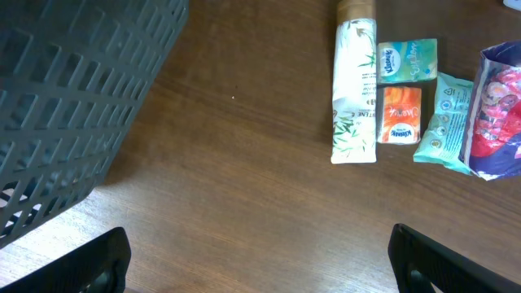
In the wrist view, how should the gripper be shifted to sit in line with the dark grey slatted plastic basket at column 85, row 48?
[1] 5.2 in right, 2.0 in up
[2] 5.2 in left, 2.0 in up
[3] 5.2 in right, 2.0 in down
[4] 5.2 in left, 2.0 in down
Answer:
2
left or right for the tube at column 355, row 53
[1] left
[2] right
Answer:
2
How far forward must the end effector still travel before its fingertips draw level with the tube?
[1] 22.1 in
[2] 10.9 in
Answer:
2
tcp to the dark grey slatted plastic basket along the approach axis, how far
[1] 9.0 in
[2] 5.5 in
[3] 14.6 in
Answer:
2
vertical offset of the tube from the tool axis in the gripper frame?
[1] 1.3 in up
[2] 1.3 in down
Answer:
1
